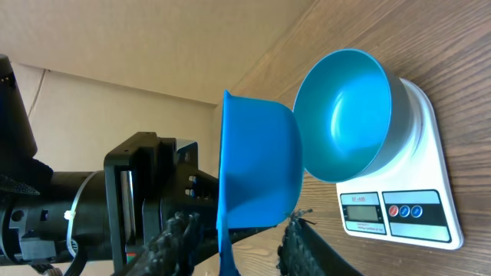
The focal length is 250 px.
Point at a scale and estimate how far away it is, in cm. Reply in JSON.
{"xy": [396, 202], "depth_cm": 30.9}
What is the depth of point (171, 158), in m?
0.173
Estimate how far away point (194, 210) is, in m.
0.139
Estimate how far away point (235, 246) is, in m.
0.759
